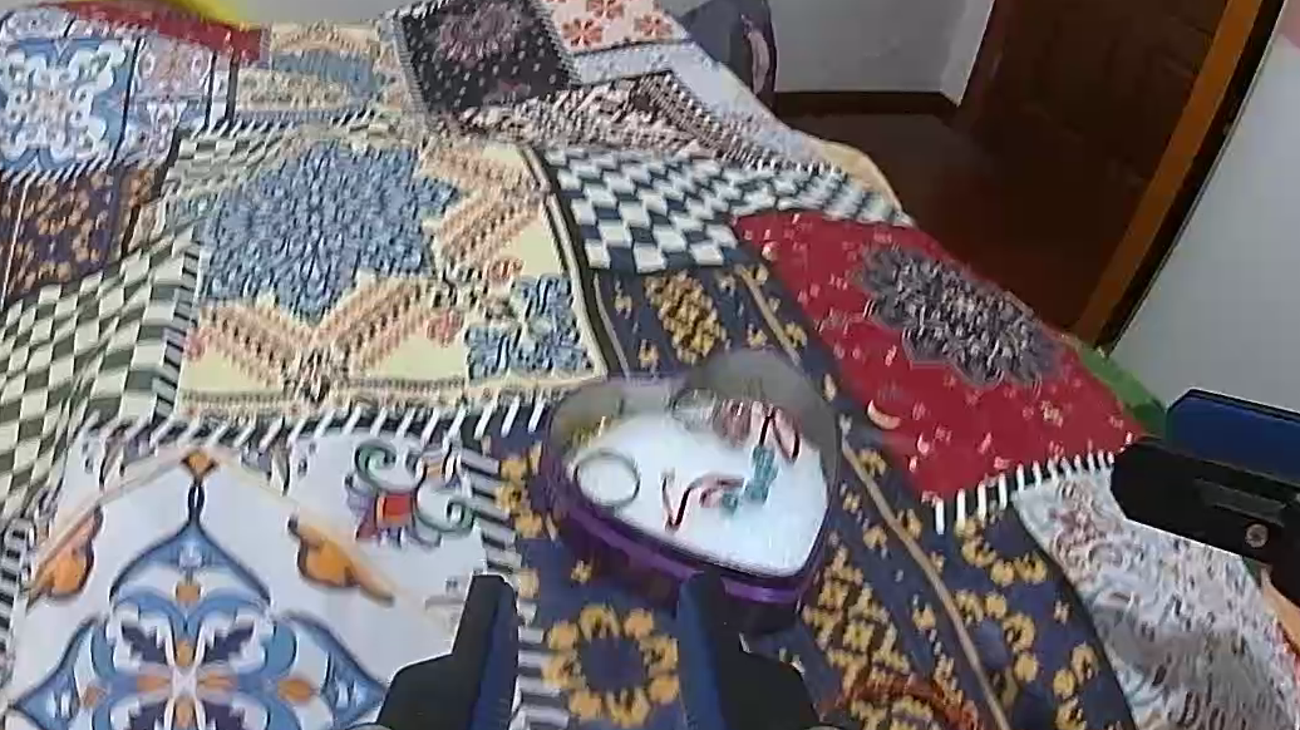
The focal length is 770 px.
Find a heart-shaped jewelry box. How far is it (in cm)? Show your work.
Position in the image: (713, 465)
Edge pixels: (549, 420), (828, 511)
Size in pixels = √((828 − 549)² + (511 − 420)²) = 293 px
Actual size ≈ 9.4 cm
Distance = focal length × actual size / size in pixels = 770 × 9.4 / 293 = 24.7 cm
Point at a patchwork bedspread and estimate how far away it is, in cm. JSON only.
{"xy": [225, 336], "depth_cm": 28.5}
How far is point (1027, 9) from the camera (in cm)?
161.4
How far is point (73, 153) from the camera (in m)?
0.437
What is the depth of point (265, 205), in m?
0.339
